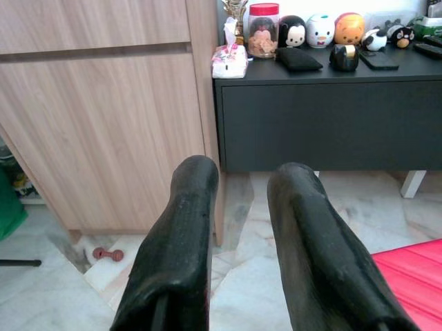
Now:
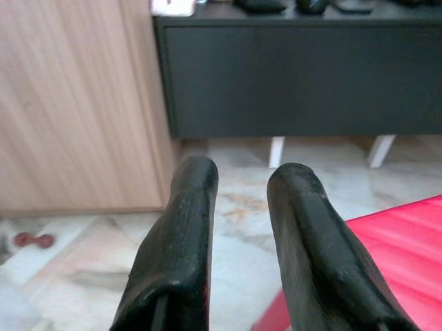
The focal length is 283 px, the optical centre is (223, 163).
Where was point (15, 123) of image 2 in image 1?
[107, 163]
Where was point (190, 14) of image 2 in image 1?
[242, 76]
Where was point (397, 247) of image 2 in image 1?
[411, 276]
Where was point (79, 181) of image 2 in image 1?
[148, 207]
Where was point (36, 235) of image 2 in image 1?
[108, 250]
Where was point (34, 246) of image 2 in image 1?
[108, 259]
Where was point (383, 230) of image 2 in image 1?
[400, 262]
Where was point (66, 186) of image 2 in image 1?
[137, 211]
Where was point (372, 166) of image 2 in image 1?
[406, 196]
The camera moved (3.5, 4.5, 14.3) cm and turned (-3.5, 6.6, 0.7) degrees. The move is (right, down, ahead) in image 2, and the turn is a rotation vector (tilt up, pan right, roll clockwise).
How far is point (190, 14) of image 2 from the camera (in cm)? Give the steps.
Match in image 1: (242, 76)
Lens distortion: small
With the camera's turn undone = (242, 76) rotated by (3.5, -6.6, -0.7) degrees = (208, 57)
Shift in y = 57 - 14 = 43 px
Pixels from centre = 57 - 163 = -106 px
Depth = (focal length · move down - pixels from centre · move ahead) / shift = (283 · 4.5 - (-106) · 14.3) / 43 = (1273.5 - (-1515.8)) / 43 = 2789.3 / 43 = 64.9 cm
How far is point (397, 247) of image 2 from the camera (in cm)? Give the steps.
Match in image 1: (411, 276)
Lens distortion: small
With the camera's turn undone = (411, 276) rotated by (3.5, -6.6, -0.7) degrees = (365, 248)
Shift in x = 365 - 397 = -32 px
Pixels from centre = 365 - 223 = 142 px
Depth = (focal length · move right - pixels from centre · move ahead) / shift = (283 · 3.5 - 142 · 14.3) / (-32) = (990.5 - 2030.6) / (-32) = -1040.1 / (-32) = 32.5 cm
